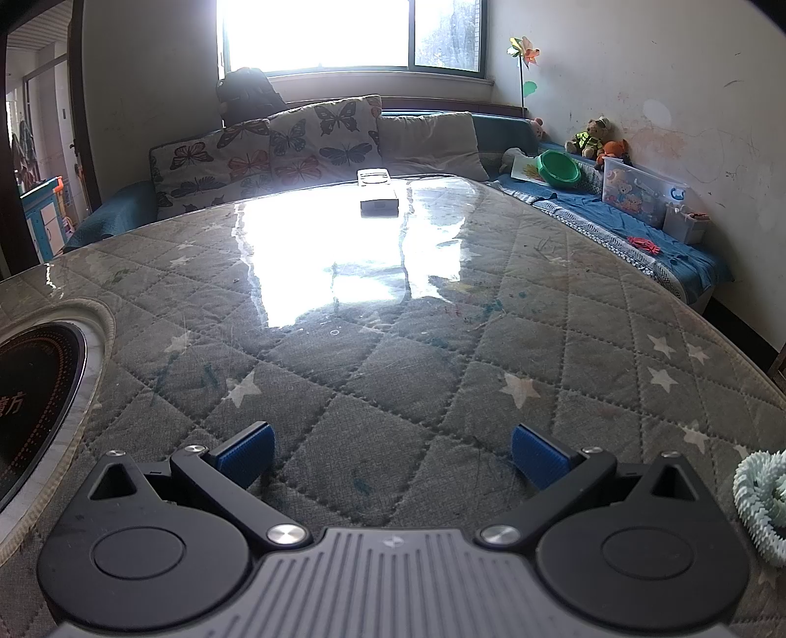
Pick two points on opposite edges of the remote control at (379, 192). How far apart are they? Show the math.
Physical span ≈ 4.3 cm
Edge pixels: (360, 195), (395, 191)
Span in pixels = √((395 - 360)² + (195 - 191)²) = 35 px
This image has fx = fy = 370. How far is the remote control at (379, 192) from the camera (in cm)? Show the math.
Distance from the camera = focal length · physical span / span in pixels = 370 · 4.3 / 35 = 45.5 cm
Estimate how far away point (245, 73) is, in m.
1.363
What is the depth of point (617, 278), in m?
0.298
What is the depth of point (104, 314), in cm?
24.8
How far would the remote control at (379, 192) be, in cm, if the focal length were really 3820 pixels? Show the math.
Distance from the camera = focal length · physical span / span in pixels = 3820 · 4.3 / 35 = 469.3 cm
